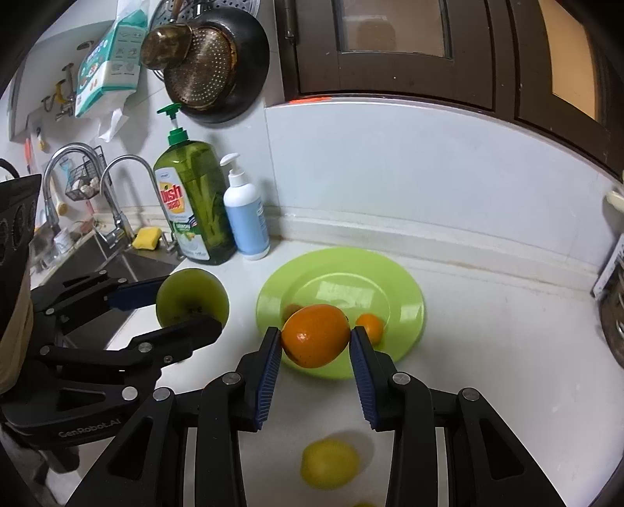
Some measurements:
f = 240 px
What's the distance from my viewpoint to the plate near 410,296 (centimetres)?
30.5cm
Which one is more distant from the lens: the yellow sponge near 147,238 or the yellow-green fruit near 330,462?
the yellow sponge
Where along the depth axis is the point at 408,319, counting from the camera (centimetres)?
27.9cm
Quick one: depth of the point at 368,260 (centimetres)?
37.0cm
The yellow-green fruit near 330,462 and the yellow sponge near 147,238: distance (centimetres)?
63.2cm
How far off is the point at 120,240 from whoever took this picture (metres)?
0.535m
